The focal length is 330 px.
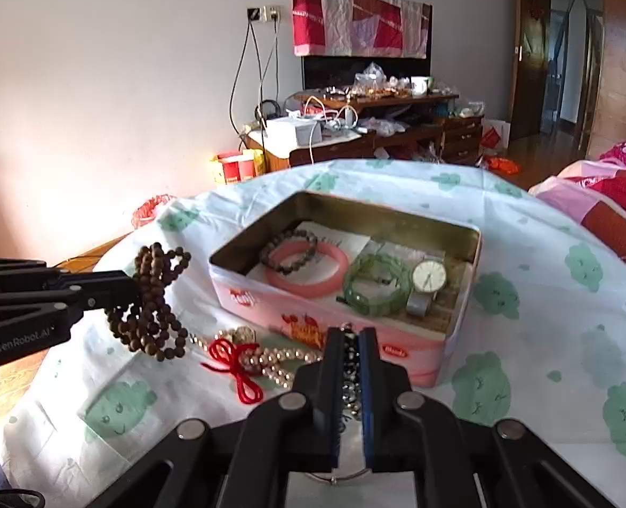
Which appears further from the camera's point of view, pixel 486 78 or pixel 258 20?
pixel 486 78

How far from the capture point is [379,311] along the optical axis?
0.245m

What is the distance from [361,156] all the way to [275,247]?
125.4 cm

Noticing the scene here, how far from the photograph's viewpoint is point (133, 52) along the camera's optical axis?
1080 millimetres

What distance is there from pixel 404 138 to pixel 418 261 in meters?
1.431

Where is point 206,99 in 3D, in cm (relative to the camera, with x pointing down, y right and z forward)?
(-72.5, -52.1, 136.8)

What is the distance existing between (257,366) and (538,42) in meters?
3.883

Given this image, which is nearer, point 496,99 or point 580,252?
point 580,252

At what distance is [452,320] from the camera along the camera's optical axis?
23.4 centimetres

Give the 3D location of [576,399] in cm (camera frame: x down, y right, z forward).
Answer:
(10.2, 17.7, 15.3)

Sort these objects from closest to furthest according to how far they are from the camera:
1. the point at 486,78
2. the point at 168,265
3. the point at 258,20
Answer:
the point at 168,265 < the point at 258,20 < the point at 486,78

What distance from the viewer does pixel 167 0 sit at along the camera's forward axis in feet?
3.341

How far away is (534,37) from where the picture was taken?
85.64 inches

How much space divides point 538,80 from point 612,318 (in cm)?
376.6

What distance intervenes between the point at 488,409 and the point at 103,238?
1.723m

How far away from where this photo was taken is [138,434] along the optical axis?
0.543ft

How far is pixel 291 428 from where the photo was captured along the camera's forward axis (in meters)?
0.070

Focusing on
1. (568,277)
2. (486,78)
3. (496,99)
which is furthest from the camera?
(496,99)

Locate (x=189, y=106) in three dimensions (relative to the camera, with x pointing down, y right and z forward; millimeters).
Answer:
(-684, -594, 1349)

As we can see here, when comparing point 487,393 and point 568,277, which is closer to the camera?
point 487,393

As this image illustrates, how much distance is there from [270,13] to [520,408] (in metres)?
1.730

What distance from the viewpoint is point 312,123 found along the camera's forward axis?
1.213 metres

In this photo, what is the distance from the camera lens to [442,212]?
0.377m
